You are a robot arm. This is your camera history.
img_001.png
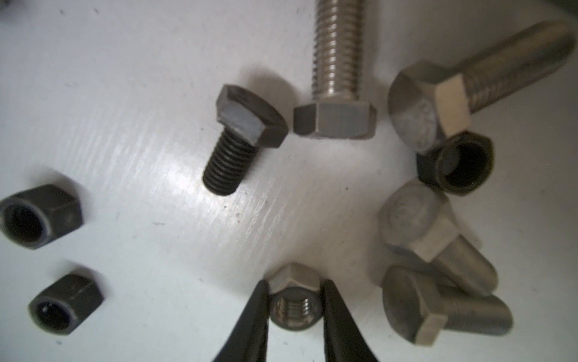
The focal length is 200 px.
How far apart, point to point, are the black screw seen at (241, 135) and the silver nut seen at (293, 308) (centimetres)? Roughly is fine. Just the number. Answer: 7
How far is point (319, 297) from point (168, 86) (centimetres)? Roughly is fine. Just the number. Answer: 10
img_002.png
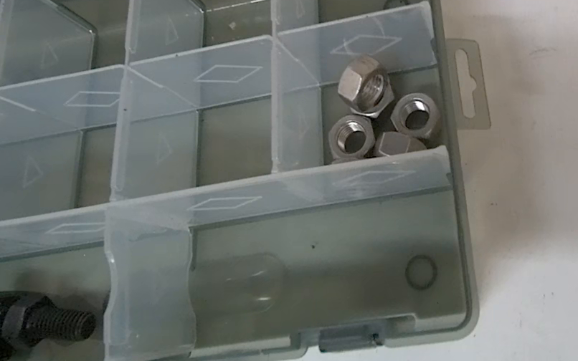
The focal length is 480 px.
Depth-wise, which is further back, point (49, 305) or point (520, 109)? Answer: point (49, 305)
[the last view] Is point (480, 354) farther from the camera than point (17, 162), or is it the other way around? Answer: point (17, 162)
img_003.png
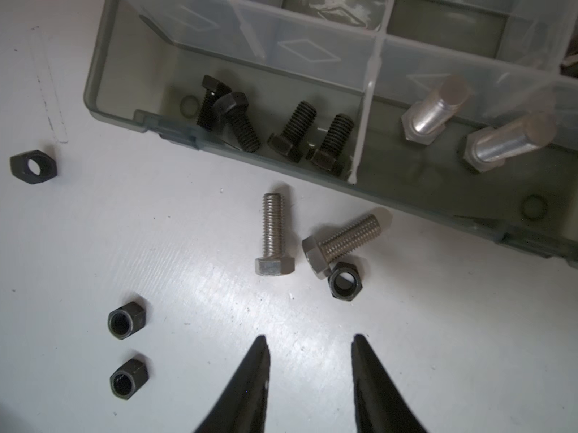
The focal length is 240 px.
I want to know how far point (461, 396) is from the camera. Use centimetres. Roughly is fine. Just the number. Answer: 15
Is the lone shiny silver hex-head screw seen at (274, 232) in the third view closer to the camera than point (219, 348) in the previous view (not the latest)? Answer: Yes
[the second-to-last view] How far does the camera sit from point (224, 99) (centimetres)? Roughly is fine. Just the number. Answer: 29
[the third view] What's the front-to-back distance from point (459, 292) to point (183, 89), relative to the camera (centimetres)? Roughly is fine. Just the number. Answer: 3
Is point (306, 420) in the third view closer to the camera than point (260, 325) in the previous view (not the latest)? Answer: Yes
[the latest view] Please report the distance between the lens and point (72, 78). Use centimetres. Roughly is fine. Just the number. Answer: 20
